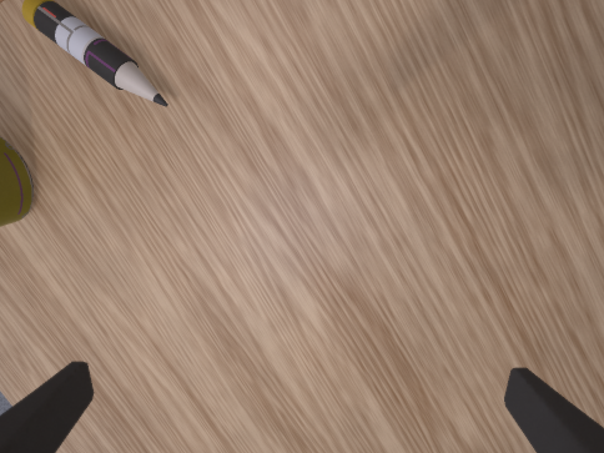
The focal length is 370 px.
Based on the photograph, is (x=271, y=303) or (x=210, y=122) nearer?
(x=210, y=122)

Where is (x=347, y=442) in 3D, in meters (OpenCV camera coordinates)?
(0.032, 0.150, 0.255)

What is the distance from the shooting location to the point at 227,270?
9.26 inches

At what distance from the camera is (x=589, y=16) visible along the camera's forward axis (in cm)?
15.0

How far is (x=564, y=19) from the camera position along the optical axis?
15.2 centimetres

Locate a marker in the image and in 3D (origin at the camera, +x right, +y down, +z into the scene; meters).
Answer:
(87, 46), at (-0.112, -0.094, 0.192)

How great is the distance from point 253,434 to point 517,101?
27.5cm

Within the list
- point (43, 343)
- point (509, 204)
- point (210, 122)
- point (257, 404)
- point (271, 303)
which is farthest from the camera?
point (43, 343)

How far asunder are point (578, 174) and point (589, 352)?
3.73 inches

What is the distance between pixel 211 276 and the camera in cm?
24.0

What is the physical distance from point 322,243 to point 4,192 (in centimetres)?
20.6

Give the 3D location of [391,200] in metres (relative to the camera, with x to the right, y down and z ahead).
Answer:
(0.047, -0.014, 0.194)

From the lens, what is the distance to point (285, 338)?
0.790 feet

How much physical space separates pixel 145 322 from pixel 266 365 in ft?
0.316

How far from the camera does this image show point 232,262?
0.763 ft

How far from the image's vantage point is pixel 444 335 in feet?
0.689

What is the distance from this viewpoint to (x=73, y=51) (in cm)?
19.6
